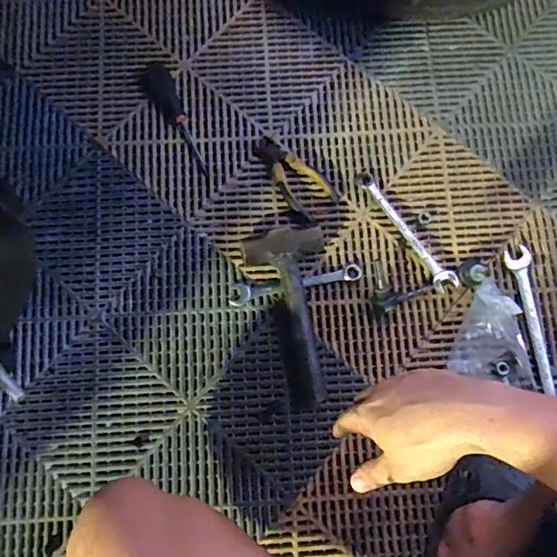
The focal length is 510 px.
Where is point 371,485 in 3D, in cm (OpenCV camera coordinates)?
(8.1, 18.1, 44.2)

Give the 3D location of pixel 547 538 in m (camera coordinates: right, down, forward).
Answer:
(0.246, 0.237, 0.462)

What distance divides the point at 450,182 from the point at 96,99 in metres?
0.61

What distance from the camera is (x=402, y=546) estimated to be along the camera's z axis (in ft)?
2.35

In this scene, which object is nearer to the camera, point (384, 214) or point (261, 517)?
point (261, 517)

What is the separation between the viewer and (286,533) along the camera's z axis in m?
0.71

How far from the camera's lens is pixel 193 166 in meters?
0.83

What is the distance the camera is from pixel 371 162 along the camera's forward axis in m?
0.83

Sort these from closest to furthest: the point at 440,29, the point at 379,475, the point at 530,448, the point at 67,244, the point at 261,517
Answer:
1. the point at 530,448
2. the point at 379,475
3. the point at 261,517
4. the point at 67,244
5. the point at 440,29

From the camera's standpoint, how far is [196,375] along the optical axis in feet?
2.49

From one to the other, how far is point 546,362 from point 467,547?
0.31 m

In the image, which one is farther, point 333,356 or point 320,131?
point 320,131

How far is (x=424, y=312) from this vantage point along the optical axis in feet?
2.56

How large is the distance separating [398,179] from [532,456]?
55.5 cm

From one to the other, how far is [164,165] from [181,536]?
55.1 cm

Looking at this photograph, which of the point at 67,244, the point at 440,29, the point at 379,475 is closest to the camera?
the point at 379,475

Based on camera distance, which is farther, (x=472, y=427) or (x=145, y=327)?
(x=145, y=327)

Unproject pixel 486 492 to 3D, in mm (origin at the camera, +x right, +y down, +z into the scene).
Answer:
(259, 267, 631)

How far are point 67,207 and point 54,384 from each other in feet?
0.91

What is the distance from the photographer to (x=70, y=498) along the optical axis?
716 mm

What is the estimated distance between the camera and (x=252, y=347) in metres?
0.77

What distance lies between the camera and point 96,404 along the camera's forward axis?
74.8cm

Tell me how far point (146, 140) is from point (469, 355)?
613 mm
